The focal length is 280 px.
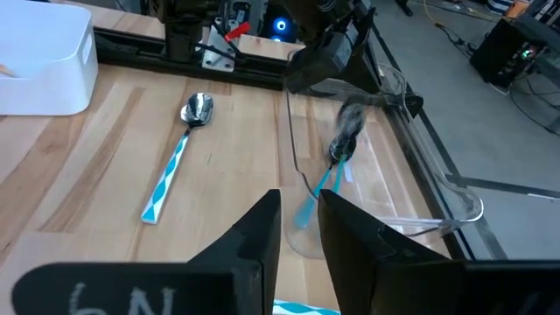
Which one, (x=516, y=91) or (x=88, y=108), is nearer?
(x=88, y=108)

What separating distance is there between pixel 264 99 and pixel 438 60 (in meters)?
3.190

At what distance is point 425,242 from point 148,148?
356 mm

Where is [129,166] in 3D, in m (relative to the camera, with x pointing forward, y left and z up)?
(0.325, 0.170, -0.014)

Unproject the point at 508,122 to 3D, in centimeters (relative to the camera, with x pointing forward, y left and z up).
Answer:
(238.5, -195.4, 26.9)

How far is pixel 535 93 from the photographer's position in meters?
2.876

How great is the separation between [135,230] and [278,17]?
1.744m

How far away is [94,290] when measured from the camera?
0.035 m

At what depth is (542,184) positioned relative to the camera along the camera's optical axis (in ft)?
6.235

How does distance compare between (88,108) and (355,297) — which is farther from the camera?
(88,108)

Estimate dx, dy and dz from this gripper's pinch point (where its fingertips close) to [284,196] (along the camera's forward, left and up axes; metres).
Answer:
(0.235, 0.003, -0.032)

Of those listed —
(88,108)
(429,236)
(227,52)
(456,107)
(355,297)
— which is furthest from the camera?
(456,107)

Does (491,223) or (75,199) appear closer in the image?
(75,199)

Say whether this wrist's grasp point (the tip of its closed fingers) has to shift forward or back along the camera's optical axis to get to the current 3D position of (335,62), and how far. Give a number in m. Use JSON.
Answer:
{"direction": "forward", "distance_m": 0.103}

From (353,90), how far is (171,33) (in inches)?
12.15

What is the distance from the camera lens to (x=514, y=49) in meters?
2.637

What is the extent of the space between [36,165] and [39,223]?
7.4 cm

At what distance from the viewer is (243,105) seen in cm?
44.4

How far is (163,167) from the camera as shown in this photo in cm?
33.4

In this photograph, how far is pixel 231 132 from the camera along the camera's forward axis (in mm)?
397

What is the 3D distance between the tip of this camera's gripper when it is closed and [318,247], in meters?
0.217

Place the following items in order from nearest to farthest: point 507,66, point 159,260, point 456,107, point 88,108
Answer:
point 159,260, point 88,108, point 456,107, point 507,66

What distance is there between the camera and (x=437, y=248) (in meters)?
0.340

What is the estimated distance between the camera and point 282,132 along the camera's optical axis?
42.0 cm

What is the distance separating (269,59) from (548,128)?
3.054 metres

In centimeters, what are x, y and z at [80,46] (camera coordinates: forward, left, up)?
(32.8, 23.0, 12.6)

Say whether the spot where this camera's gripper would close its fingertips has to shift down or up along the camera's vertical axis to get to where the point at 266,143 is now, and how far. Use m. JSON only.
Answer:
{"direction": "up", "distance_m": 0.034}
